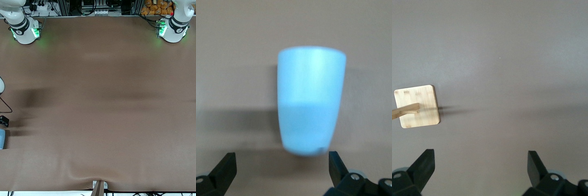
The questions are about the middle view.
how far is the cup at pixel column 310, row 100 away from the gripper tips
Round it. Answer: 0.07 meters
